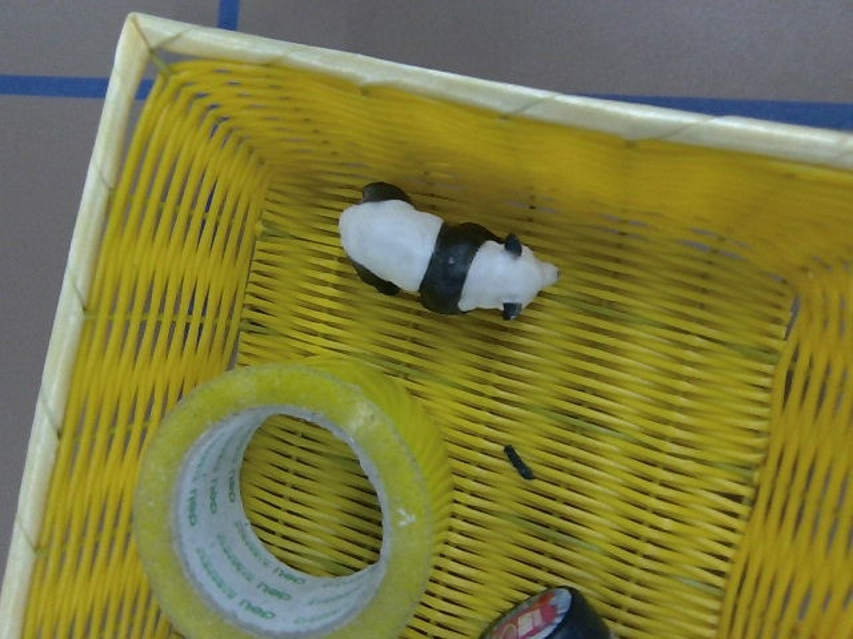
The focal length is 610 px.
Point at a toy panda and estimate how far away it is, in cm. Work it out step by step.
Location: (460, 266)
Opposite edges: (341, 219), (532, 297)
Span in pixels = sqrt((532 - 341)**2 + (297 - 219)**2) = 206 px
Actual span ~ 7.8 cm
Depth = focal length * actual span / span in pixels = 610 * 7.8 / 206 = 23.1 cm
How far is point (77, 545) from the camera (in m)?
0.24
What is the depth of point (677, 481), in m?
0.24
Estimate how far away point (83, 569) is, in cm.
24.7
